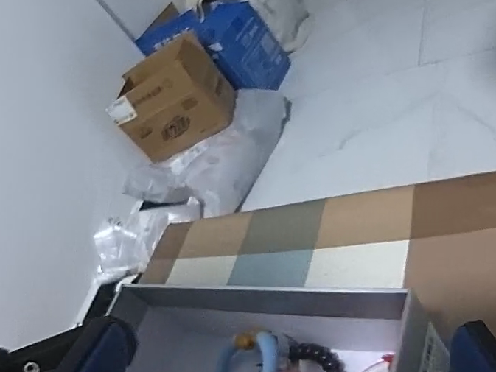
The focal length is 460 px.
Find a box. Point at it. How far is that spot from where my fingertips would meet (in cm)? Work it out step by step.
Where the fingertips would meet: at (294, 324), depth: about 12.9 cm
Box: at (173, 101), depth: about 106.2 cm
Forward = object depth - fingertip depth = 106.2 - 12.9 = 93.3 cm
Right of the fingertips: about -28.5 cm
Down from the fingertips: about -27.5 cm
Total distance = sqrt(forward^2 + right^2 + down^2) = sqrt(93.3^2 + (-28.5)^2 + (-27.5)^2) = 101.4 cm
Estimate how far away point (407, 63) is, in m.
1.126
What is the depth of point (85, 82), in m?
1.102
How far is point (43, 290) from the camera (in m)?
0.946
